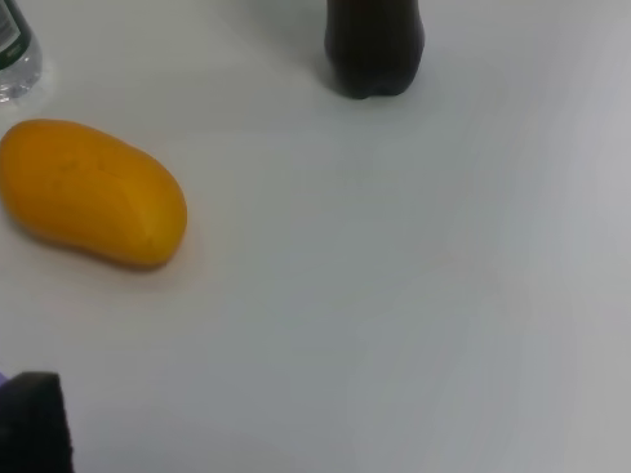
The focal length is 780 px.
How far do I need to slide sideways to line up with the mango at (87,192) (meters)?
0.140 meters left
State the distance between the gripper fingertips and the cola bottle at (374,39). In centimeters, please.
37.5 centimeters
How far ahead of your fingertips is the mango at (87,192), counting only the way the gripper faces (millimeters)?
282 millimeters
